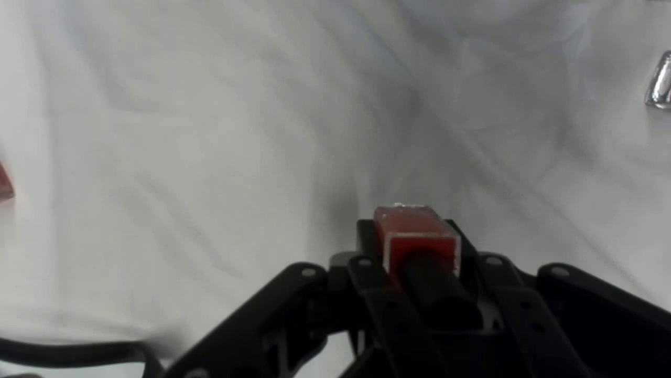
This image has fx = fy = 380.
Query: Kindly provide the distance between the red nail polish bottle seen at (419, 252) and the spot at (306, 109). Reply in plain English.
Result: The Euclidean distance from the red nail polish bottle seen at (419, 252) to the spot at (306, 109) measures 105 millimeters.
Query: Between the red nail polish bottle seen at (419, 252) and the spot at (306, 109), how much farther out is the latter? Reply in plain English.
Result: Taking the red nail polish bottle seen at (419, 252) as the reference, the spot at (306, 109) is farther away by 69 millimeters.
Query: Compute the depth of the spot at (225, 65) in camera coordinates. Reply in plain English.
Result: In camera coordinates, the spot at (225, 65) has a depth of 200 millimeters.
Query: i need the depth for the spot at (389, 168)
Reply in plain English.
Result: The z-distance from the camera to the spot at (389, 168) is 207 millimeters.
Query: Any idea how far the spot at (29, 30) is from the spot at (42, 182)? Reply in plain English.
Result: The spot at (42, 182) lies at a distance from the spot at (29, 30) of about 81 millimeters.
